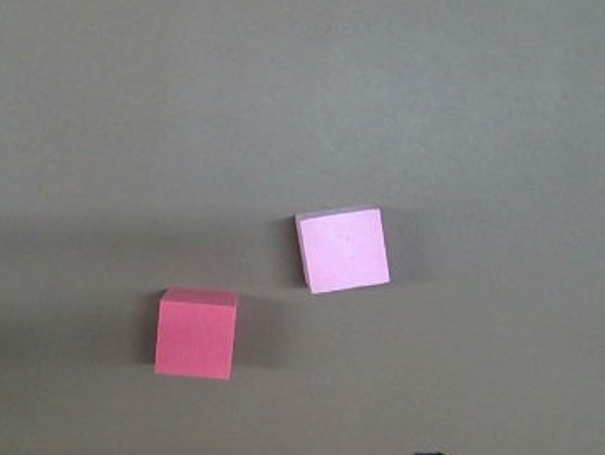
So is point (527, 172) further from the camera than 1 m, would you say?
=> No.
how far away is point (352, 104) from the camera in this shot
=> 0.555 m.
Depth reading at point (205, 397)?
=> 0.573 m.
